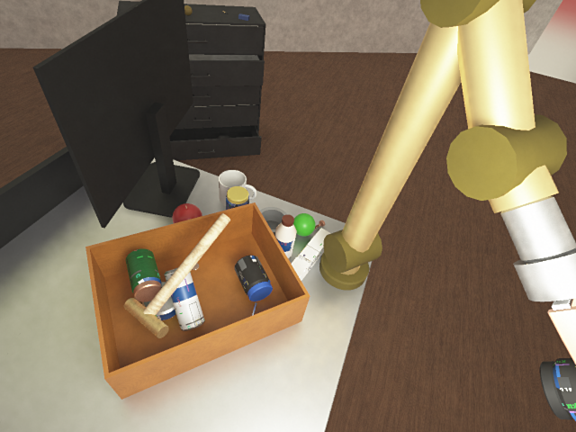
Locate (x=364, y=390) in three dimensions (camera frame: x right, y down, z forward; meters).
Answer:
(0.317, 0.717, 1.394)

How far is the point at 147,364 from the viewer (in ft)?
1.971

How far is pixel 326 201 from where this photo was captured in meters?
2.140

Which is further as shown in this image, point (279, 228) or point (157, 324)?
point (279, 228)

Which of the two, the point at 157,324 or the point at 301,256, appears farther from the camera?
the point at 301,256

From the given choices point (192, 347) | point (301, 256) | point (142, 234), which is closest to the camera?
point (192, 347)

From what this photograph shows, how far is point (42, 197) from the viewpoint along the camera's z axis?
2.971ft

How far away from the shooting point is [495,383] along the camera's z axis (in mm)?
1476

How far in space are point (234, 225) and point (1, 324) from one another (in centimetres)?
54.4

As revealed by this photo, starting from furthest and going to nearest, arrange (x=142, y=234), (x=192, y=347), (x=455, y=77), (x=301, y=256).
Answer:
(x=301, y=256), (x=142, y=234), (x=192, y=347), (x=455, y=77)

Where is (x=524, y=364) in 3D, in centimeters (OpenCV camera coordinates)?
(108.3, 68.3, 155.1)

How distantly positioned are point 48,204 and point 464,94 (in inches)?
40.28

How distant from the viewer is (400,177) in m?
0.622

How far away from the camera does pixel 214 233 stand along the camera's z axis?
740mm

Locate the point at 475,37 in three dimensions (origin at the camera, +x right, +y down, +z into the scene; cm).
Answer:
(22.9, -21.8, 41.4)

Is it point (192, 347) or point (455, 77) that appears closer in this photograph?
point (455, 77)

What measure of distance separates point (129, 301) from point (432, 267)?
1635 millimetres

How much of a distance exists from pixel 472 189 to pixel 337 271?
0.434m

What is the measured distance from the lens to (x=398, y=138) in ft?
1.860

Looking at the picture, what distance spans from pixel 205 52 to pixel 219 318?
5.335 ft

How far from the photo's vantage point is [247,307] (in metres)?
0.813

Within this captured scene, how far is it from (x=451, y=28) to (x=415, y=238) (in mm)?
1712

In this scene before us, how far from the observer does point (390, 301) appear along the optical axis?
1698mm
